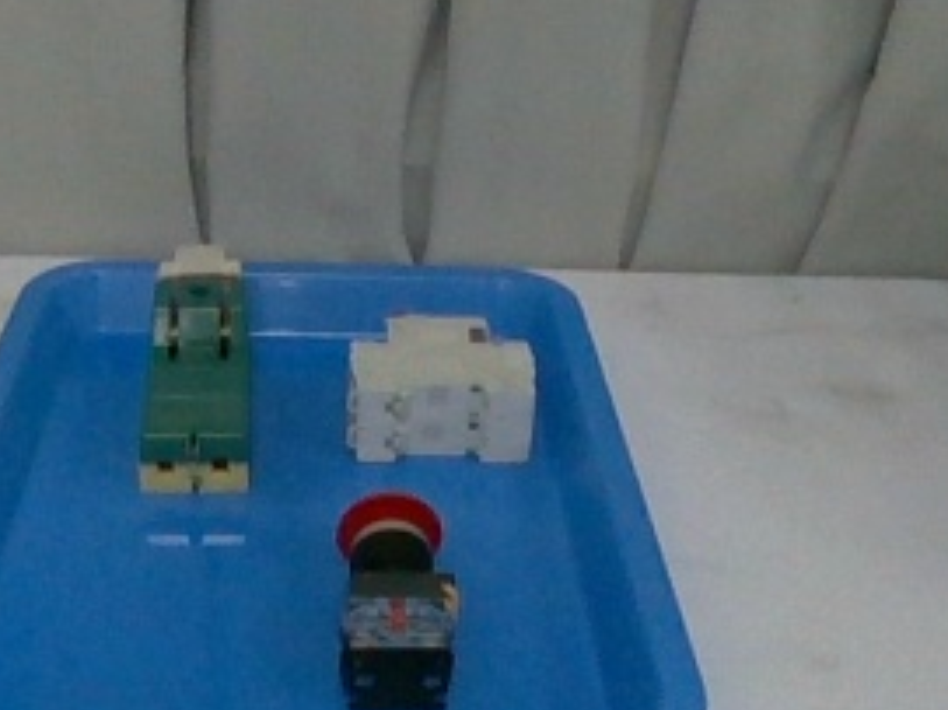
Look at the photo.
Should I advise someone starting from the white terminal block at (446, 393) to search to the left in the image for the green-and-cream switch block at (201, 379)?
Yes.
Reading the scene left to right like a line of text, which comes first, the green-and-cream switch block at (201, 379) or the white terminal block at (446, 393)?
The green-and-cream switch block.
